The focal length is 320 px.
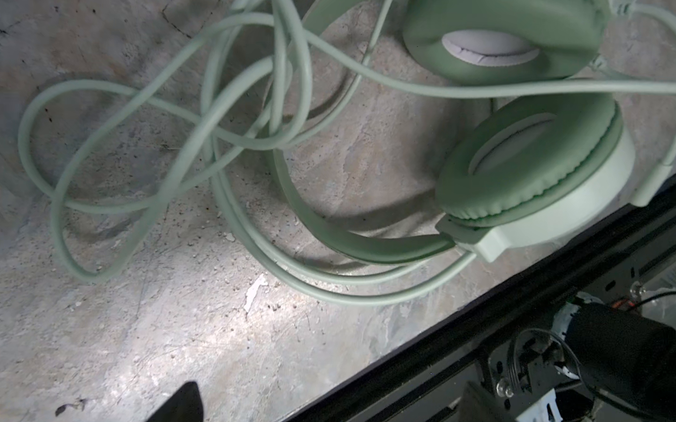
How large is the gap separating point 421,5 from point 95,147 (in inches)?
7.09

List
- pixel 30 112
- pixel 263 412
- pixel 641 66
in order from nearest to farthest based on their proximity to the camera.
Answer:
1. pixel 30 112
2. pixel 263 412
3. pixel 641 66

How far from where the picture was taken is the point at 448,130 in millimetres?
238

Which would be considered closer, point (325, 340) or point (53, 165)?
point (53, 165)

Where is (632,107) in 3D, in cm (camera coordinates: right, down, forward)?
(28.5, -9.3, 31.7)

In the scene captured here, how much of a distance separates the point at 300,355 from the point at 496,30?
20.6 cm

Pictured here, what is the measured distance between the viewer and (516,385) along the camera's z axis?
0.874ft

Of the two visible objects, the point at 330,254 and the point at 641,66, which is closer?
the point at 330,254

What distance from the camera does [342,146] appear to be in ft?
0.683

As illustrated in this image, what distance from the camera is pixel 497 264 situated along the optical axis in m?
0.266

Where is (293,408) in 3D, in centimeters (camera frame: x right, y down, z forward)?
(-3.0, 12.3, 21.0)

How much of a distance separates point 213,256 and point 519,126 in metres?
0.196

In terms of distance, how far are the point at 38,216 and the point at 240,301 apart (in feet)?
0.355

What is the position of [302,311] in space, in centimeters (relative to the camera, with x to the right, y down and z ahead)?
(-2.4, 6.2, 20.7)

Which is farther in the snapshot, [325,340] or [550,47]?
[325,340]

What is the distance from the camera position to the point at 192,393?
0.260 feet

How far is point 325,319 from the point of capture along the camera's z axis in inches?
8.41

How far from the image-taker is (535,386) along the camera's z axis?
0.272 m

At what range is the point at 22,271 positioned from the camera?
15.1cm

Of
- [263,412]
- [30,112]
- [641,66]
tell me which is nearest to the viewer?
[30,112]

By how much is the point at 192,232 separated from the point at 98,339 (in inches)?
2.76

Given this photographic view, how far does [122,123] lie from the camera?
162 millimetres

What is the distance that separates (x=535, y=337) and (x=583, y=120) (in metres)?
0.188
